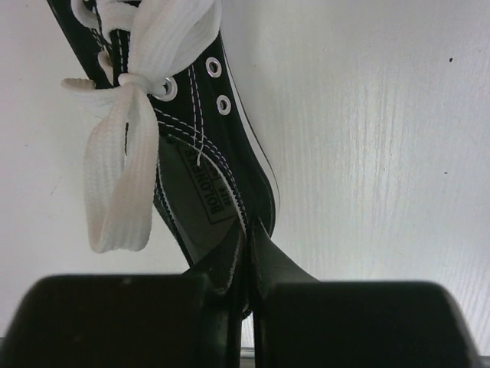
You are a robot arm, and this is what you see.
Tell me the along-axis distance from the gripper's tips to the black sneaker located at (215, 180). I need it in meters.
About 0.017 meters
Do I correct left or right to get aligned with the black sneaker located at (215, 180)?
Left
